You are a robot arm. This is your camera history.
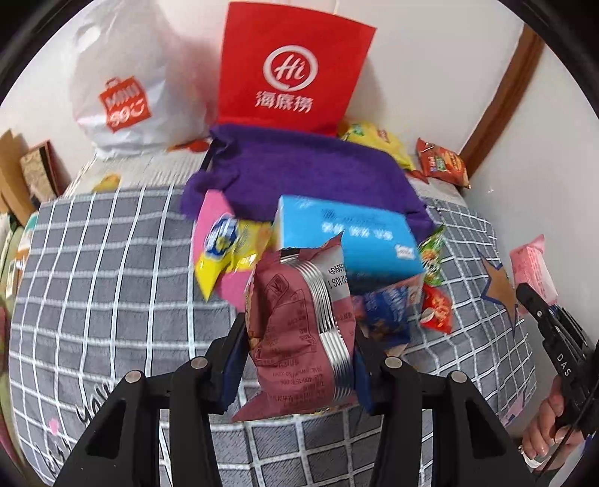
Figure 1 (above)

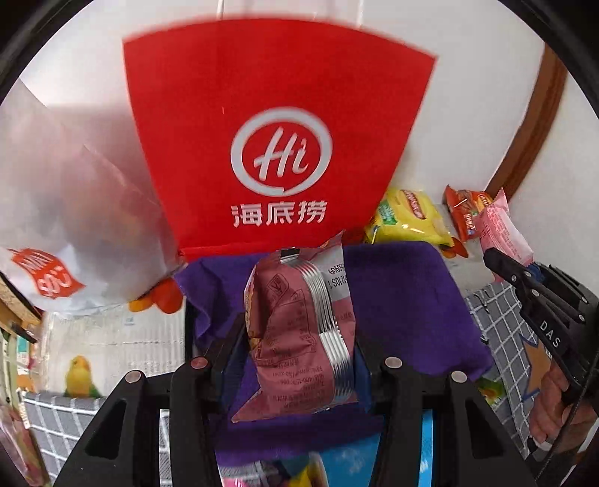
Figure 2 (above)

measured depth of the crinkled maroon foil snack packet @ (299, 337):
9 centimetres.
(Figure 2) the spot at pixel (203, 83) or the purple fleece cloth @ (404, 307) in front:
The spot at pixel (203, 83).
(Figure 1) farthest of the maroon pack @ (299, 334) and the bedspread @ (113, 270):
The bedspread.
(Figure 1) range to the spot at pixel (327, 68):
27 centimetres.
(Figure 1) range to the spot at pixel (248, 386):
17 centimetres.
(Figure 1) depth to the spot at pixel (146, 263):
21 centimetres.
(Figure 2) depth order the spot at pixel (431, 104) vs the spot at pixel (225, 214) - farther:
The spot at pixel (431, 104).
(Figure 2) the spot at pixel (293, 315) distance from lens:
9 centimetres.
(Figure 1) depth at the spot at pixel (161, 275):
21 centimetres.
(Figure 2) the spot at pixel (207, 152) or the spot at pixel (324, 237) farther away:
The spot at pixel (324, 237).
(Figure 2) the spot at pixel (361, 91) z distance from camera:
13 centimetres.
